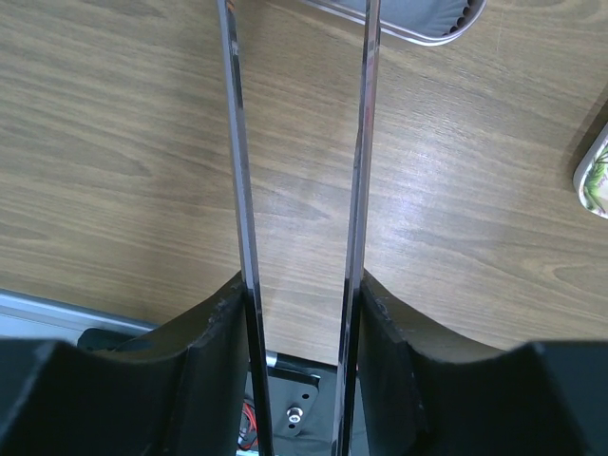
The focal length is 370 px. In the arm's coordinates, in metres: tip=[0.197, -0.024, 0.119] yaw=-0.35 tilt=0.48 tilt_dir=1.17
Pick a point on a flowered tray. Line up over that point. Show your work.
Flowered tray: pixel (592, 171)
Where the gripper would land: (299, 191)
Gap right in the image ≈ 0.200 m
Gap up in the image ≈ 0.012 m
Image right, in the arm's axes = (cos(yaw), sin(yaw)) = (cos(-0.35), sin(-0.35)) = (0.939, -0.343)
Image up, in the arm's axes = (-sin(yaw), cos(yaw)) = (0.343, 0.939)
Move = gap right × image right + gap up × image up = 0.200 × (0.939, -0.343) + 0.012 × (0.343, 0.939) = (0.192, -0.057) m
Target = tip + move = (0.197, -0.024) + (0.192, -0.057) = (0.389, -0.081) m
Distance to move = √(0.192² + (-0.057)²) = 0.200 m
Lined up to begin with (within 0.02 m)? 0.200 ≥ 0.02, so no
